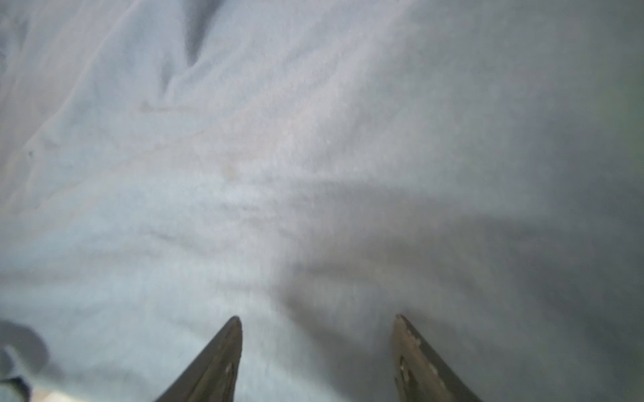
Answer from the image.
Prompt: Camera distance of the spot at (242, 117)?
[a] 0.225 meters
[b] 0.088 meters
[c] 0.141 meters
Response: c

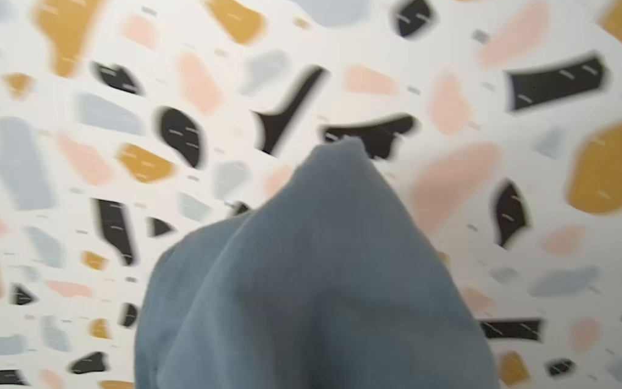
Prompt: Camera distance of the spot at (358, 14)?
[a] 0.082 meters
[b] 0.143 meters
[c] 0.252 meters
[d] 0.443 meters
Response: c

